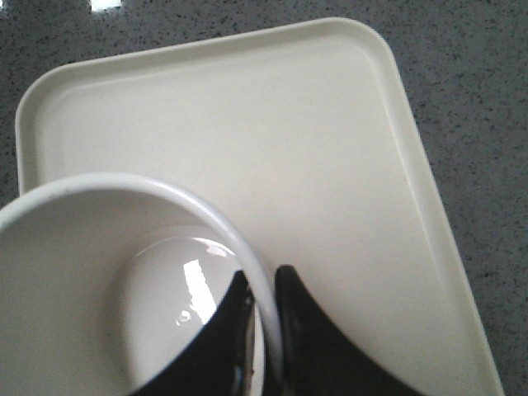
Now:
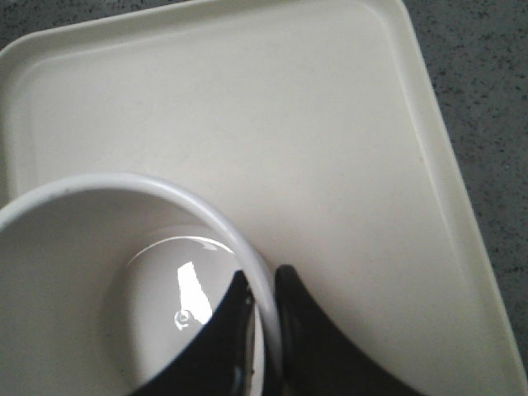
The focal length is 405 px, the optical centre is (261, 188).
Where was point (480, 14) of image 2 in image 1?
[454, 56]
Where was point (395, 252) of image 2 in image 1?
[383, 259]
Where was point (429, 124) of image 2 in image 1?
[411, 150]
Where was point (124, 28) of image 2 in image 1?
[147, 62]
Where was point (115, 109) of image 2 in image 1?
[137, 132]
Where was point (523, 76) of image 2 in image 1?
[491, 109]
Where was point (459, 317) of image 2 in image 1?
[439, 316]
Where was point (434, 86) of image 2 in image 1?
[415, 117]
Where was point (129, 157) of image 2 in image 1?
[149, 174]
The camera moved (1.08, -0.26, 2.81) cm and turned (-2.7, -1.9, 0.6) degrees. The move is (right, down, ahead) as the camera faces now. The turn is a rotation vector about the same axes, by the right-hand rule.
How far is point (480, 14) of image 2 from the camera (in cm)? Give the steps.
In image 1: (454, 56)
Lens distortion: small
With the camera's turn undone = (454, 56) rotated by (2.7, 1.9, -0.6) degrees = (473, 30)
Disparity in y = 30 − 14 = 16 px
Pixels from centre = 30 − 188 = -158 px
Depth = (focal length × move down − pixels from centre × move ahead) ÷ disparity = (405 × (-0.26) − (-158) × 2.81) ÷ 16 = (-105.3 − (-443.98)) ÷ 16 = 338.68 ÷ 16 = 21.2 cm
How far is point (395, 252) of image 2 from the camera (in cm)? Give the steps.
In image 1: (383, 259)
Lens distortion: small
With the camera's turn undone = (383, 259) rotated by (2.7, 1.9, -0.6) degrees = (398, 239)
Disparity in y = 239 − 252 = -13 px
Pixels from centre = 239 − 188 = 51 px
Depth = (focal length × move down − pixels from centre × move ahead) ÷ disparity = (405 × (-0.26) − 51 × 2.81) ÷ (-13) = (-105.3 − 143.31) ÷ (-13) = -248.61 ÷ (-13) = 19.1 cm
